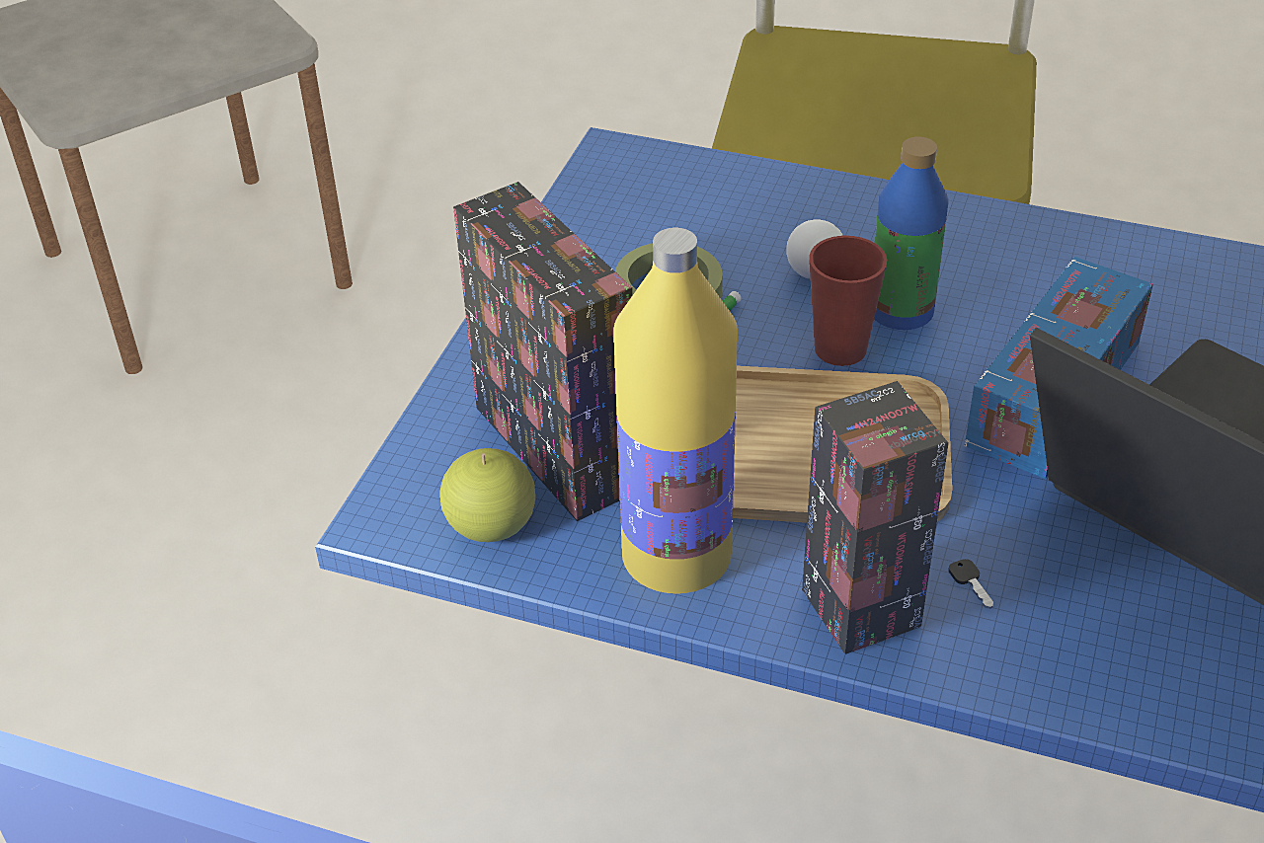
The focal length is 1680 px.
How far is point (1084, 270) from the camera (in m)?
1.49
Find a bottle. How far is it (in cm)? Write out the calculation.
Location: (675, 422)
Edges: (616, 410), (735, 410)
Size in the image = 735 - 616 = 119 px
Actual size: about 8.5 cm
Distance from the camera = focal length * actual size / size in the image = 1680 * 8.5 / 119 = 120.0 cm
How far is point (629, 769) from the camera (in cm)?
213.2
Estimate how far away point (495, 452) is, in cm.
133.8
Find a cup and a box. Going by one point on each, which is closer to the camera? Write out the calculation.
Cup: pixel (844, 299), depth: about 144.6 cm
Box: pixel (872, 514), depth: about 116.8 cm
Compare the depths: 116.8 < 144.6
Answer: box
